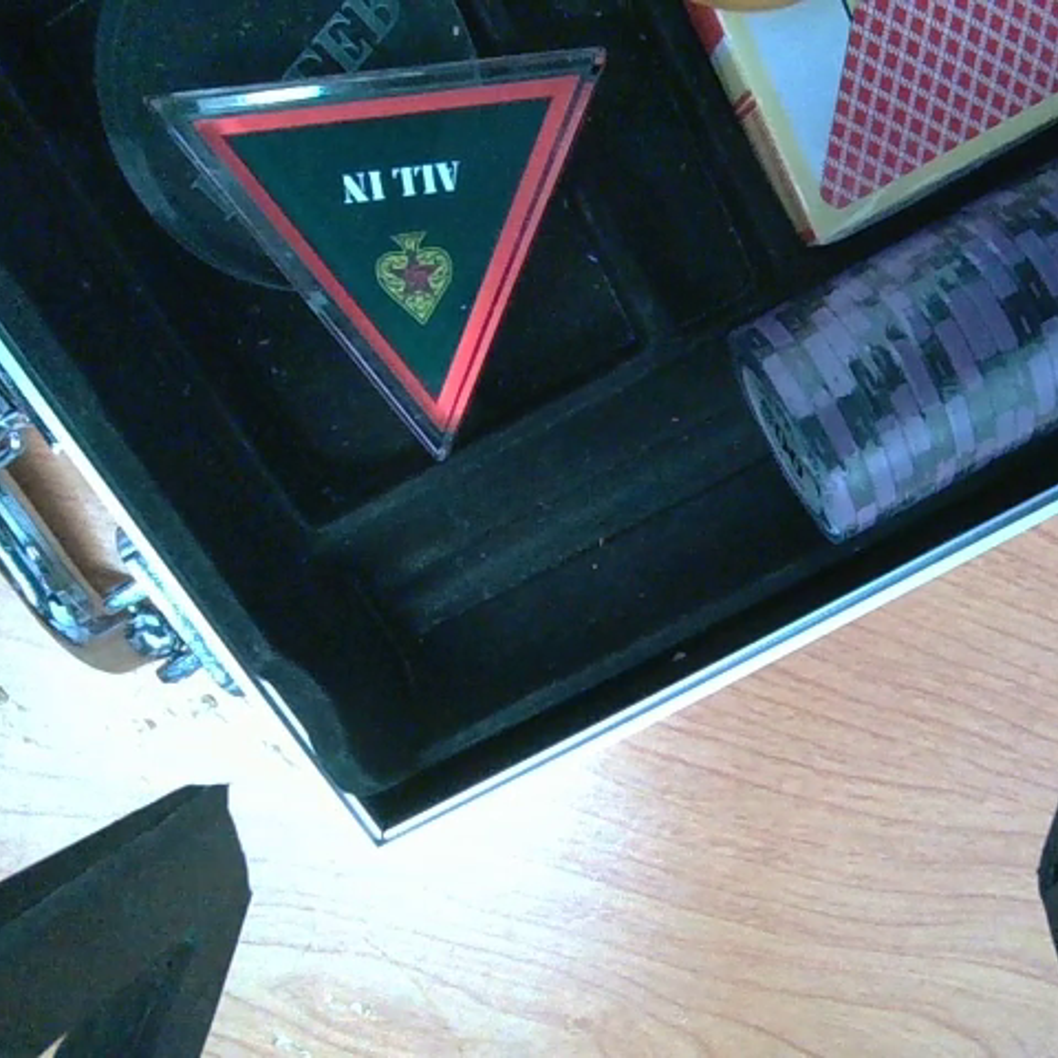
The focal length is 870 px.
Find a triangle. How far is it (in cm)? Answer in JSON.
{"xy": [393, 192], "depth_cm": 13.9}
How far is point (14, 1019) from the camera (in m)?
0.062
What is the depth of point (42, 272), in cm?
12.6
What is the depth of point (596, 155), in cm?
14.8
